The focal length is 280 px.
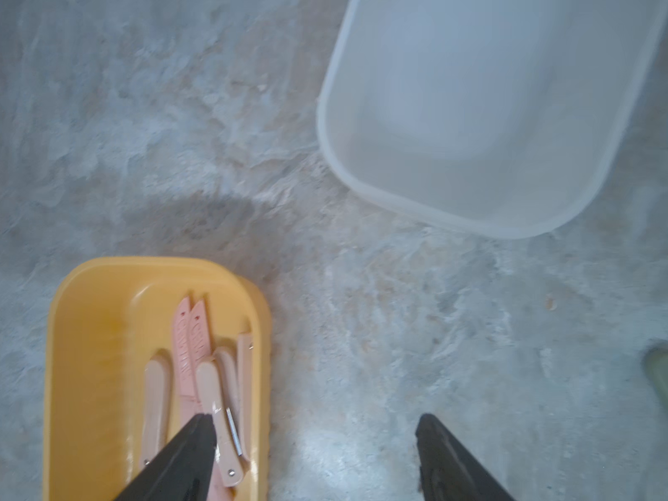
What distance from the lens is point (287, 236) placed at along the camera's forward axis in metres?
0.251

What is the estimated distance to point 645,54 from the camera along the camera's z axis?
0.566ft

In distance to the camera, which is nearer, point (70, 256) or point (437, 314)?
point (437, 314)

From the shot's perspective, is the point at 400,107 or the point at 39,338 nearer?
the point at 400,107

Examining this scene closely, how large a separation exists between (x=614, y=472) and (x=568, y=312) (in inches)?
4.43

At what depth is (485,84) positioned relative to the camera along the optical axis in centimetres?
24.4

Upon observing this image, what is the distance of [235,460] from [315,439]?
69 mm

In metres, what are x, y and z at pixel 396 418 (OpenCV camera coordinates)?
(0.050, 0.130, 0.233)

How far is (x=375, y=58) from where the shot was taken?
254 millimetres

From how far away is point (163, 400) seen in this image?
0.238 m

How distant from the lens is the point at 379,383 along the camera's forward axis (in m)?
0.236

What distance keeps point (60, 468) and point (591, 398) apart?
1.376 ft

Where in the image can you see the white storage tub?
(357, 173)

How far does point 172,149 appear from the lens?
0.873ft

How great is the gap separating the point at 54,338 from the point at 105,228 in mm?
109

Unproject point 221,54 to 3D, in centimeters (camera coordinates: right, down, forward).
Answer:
(-10.8, -17.2, 26.7)

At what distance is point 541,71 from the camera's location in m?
0.240
